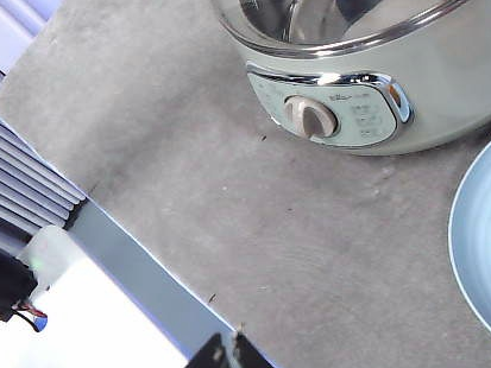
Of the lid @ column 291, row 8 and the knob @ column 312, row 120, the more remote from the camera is the lid.
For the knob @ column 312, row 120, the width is 1.5 inches.
